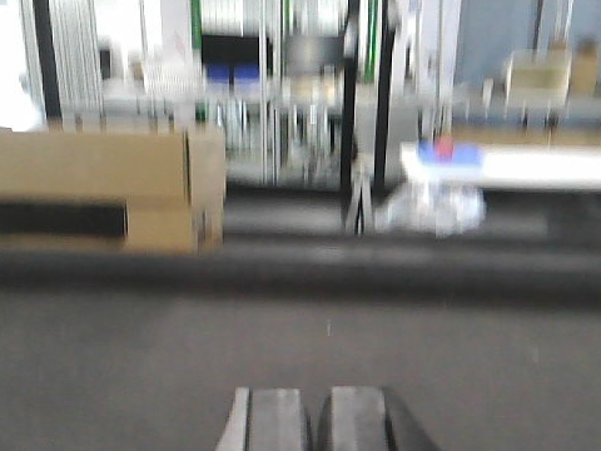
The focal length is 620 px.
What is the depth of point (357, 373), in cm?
82.9
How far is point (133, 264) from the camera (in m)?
1.051
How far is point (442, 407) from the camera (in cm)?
75.7
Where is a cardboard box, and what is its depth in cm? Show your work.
Pixel: (154, 186)
Opposite edges: (72, 244), (73, 131)
Apparent size = √((73 - 72)² + (244 - 131)²) = 113 px
Physical size ≈ 19.1 cm
Distance from the camera = focal length · physical size / apparent size = 620 · 19.1 / 113 = 104.8 cm
